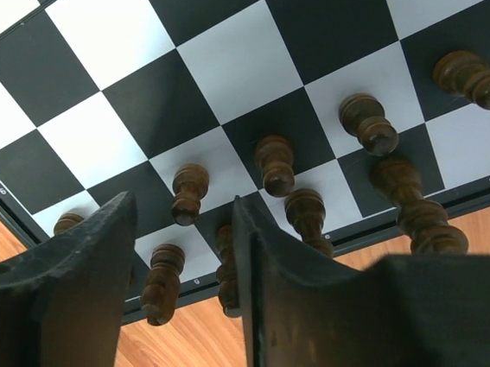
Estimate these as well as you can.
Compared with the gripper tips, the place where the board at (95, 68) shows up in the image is higher.
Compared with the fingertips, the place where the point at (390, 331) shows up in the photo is lower.
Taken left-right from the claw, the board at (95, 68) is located 3 cm left.
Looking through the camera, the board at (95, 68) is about 14 cm away.
